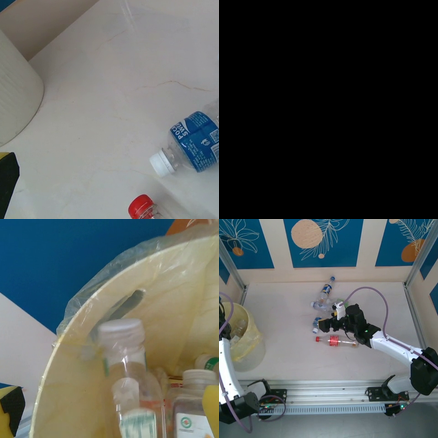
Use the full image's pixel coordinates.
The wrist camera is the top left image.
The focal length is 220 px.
Along the tool axis, the blue-labelled bottle @ (202,140) sits beyond the tool tip by 12.3 cm.
The lateral move that lines the hand up with the blue-labelled bottle @ (202,140) is 9.0 cm right.
